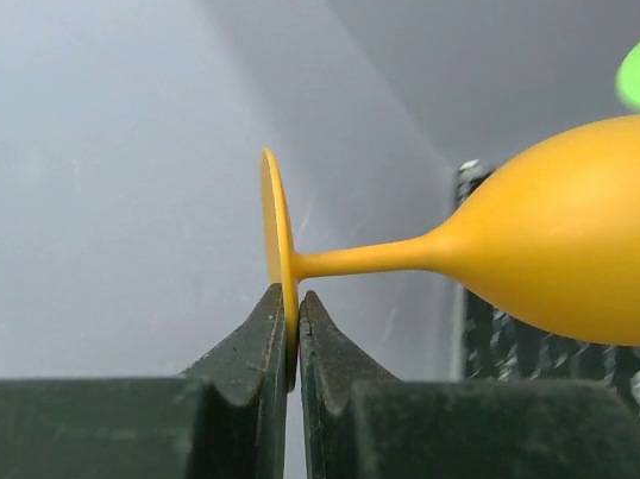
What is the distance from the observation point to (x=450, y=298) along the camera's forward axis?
72.1cm

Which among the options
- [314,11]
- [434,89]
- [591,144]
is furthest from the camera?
[434,89]

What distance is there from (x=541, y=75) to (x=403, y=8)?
8.50 inches

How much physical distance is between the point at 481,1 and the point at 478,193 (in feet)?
1.75

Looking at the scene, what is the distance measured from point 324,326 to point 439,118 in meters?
0.71

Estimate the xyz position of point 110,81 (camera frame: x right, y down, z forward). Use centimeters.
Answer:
(-16.2, -12.2, 35.0)

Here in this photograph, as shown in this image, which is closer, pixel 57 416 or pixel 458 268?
pixel 57 416

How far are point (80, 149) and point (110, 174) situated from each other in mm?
27

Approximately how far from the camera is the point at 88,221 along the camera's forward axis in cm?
32.0

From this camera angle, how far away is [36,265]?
0.948 feet

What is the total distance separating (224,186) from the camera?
42.7cm

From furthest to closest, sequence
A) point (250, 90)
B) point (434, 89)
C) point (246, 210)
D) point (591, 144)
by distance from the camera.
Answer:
point (434, 89)
point (250, 90)
point (246, 210)
point (591, 144)

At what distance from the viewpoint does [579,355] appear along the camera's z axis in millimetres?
573

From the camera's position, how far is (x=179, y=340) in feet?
1.19

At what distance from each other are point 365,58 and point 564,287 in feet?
2.00

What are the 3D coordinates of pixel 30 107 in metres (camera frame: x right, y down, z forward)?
(-0.194, -0.088, 0.301)

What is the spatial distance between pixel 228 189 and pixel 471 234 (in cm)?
31.8

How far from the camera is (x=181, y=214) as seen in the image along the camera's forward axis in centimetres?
38.4

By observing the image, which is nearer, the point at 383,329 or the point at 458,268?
the point at 458,268

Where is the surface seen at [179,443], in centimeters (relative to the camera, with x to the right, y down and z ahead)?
(-1.0, 1.4, 3.1)

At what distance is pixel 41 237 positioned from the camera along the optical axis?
0.29m

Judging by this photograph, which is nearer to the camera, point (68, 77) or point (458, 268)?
point (458, 268)

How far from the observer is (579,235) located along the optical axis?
0.13 m
